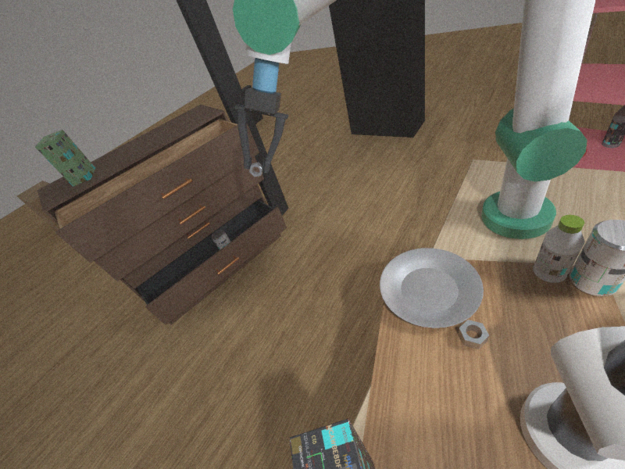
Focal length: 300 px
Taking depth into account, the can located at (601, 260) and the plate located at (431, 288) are twenty-six centimetres apart.
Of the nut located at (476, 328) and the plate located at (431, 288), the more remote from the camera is the plate.
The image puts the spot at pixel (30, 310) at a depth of one hundred ninety-six centimetres.
